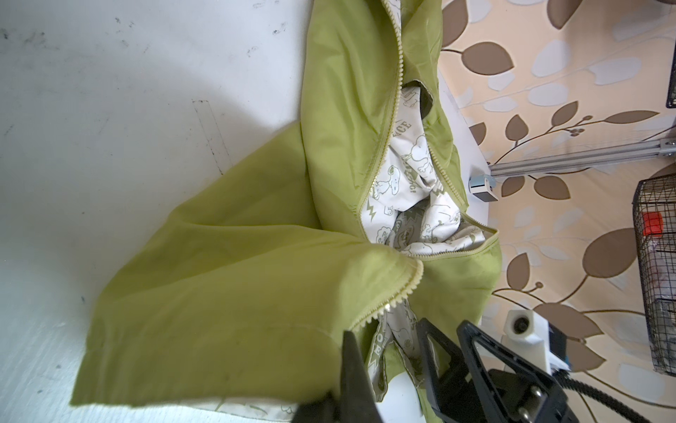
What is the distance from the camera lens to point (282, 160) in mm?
234

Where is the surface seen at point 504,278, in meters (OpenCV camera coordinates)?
(0.530, 0.199, 0.747)

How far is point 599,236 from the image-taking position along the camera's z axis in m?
0.64

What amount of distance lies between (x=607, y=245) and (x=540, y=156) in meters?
0.29

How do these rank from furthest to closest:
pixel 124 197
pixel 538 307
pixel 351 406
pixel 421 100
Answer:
pixel 538 307
pixel 421 100
pixel 124 197
pixel 351 406

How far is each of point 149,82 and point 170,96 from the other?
1.3 centimetres

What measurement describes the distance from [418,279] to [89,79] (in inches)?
9.29

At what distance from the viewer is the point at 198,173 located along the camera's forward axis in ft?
0.62

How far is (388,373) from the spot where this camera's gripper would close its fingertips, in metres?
0.28

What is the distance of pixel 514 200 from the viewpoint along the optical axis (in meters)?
0.81

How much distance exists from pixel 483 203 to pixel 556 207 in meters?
0.21

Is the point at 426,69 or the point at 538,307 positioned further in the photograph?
the point at 538,307

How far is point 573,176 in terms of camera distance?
0.72 metres

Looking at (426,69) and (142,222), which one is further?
(426,69)

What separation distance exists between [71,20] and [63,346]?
183 millimetres

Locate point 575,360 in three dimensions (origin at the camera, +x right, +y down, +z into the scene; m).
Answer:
(0.599, 0.349, 0.590)

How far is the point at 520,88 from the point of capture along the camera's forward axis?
56.8 cm

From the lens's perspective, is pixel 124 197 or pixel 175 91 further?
pixel 175 91

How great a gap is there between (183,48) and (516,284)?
3.018ft

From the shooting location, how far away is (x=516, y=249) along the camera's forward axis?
752 millimetres

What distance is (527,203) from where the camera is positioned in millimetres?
776

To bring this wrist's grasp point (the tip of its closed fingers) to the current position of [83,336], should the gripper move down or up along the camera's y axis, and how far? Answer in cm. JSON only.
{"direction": "down", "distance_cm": 2.0}

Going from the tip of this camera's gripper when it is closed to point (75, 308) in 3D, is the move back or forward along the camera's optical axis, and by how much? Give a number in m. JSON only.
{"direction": "forward", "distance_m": 0.047}

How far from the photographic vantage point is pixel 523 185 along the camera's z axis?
803 mm

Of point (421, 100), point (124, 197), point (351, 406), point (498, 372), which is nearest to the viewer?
point (351, 406)

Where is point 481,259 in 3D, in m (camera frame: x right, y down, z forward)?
(0.174, 0.054, 0.285)

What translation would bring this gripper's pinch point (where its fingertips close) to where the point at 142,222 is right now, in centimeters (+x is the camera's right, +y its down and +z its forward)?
(-13.6, -4.4, 6.9)
